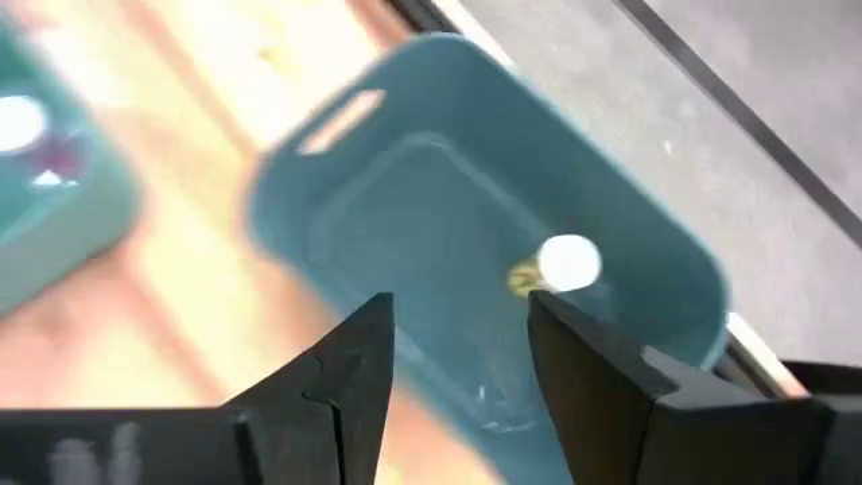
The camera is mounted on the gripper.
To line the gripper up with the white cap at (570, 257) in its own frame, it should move 2.2 in right and 1.0 in down.
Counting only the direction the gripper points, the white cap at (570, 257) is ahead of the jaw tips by 3.7 in.
